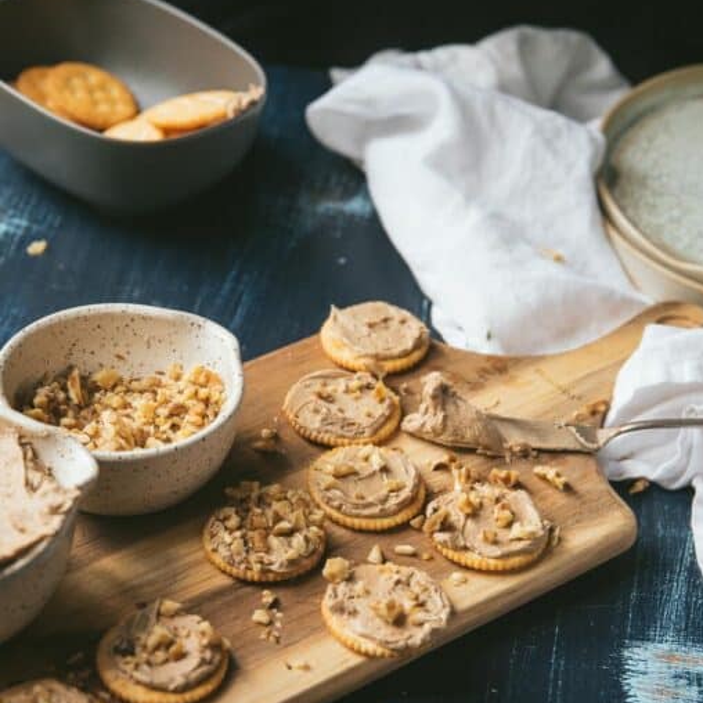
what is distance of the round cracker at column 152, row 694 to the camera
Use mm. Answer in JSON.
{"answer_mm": 689}

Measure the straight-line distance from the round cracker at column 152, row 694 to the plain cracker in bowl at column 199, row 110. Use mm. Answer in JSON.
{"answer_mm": 314}

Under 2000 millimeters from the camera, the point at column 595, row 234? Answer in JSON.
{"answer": true}

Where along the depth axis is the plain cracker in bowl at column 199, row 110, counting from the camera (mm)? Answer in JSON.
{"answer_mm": 912}

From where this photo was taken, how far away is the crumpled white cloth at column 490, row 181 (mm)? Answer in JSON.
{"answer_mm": 948}

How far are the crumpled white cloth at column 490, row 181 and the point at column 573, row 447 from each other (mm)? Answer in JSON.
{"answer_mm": 189}

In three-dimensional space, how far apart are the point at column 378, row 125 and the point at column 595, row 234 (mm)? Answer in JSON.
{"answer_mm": 123}

